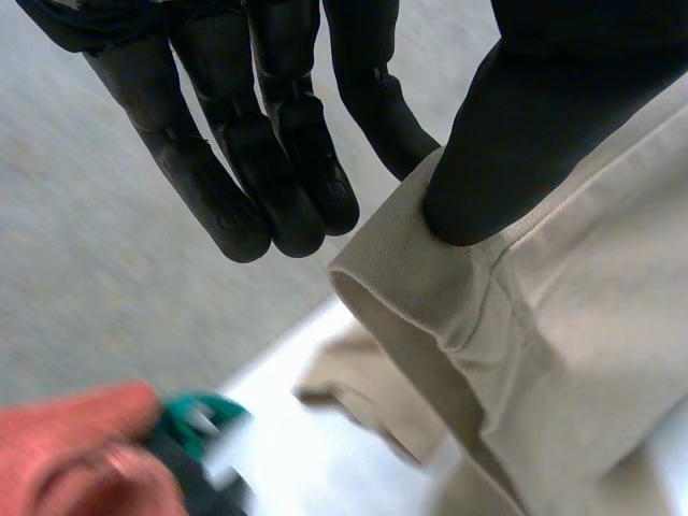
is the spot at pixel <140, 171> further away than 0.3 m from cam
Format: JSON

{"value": true}

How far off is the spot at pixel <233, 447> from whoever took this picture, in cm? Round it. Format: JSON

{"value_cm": 47}

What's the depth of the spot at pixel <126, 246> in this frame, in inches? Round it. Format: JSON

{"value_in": 23}

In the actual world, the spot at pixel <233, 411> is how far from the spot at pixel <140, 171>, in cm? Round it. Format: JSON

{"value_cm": 35}

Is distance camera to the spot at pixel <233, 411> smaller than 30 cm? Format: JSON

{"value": false}

